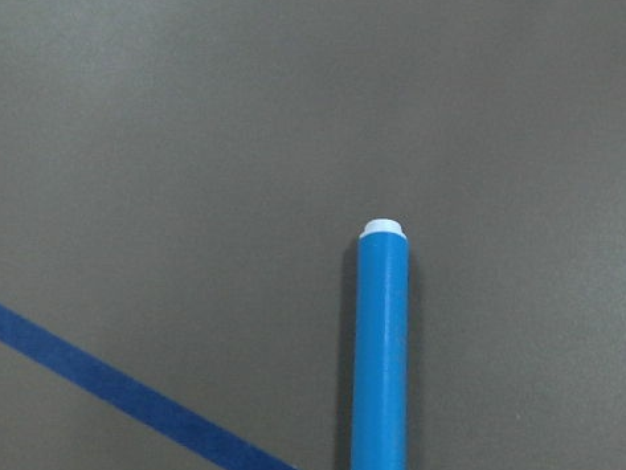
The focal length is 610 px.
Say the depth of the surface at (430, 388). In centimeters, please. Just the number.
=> 18.3
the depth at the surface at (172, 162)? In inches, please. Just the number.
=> 8.7
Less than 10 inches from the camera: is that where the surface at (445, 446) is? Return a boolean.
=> true
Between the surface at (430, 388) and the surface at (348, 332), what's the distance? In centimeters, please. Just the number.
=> 3.1
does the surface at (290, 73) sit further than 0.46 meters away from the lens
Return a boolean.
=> false
